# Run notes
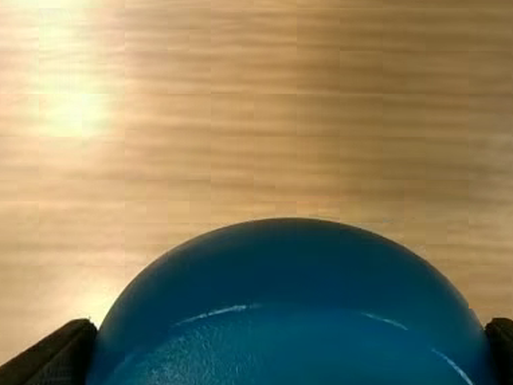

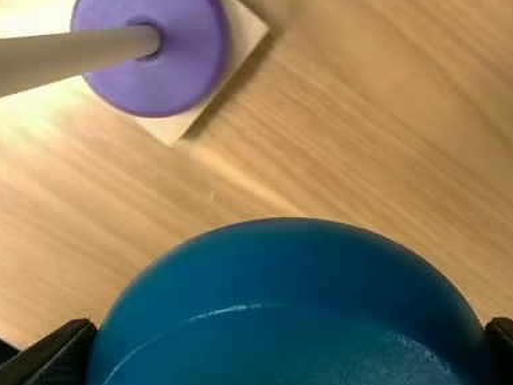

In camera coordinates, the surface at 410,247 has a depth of 316 millimetres.
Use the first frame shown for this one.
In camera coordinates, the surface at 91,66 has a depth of 147 millimetres.
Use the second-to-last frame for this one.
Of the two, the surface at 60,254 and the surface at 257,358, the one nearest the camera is the surface at 257,358.
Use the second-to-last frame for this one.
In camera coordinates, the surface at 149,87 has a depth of 149 millimetres.
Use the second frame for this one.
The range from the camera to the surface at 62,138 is 308 millimetres.
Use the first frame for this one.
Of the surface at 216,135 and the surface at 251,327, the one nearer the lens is the surface at 251,327.
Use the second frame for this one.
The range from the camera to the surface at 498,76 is 278 millimetres.
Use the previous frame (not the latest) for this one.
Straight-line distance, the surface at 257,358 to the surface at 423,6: 100 millimetres.
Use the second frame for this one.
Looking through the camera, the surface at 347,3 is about 272 millimetres away.
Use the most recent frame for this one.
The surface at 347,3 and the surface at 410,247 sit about 149 millimetres from each other.
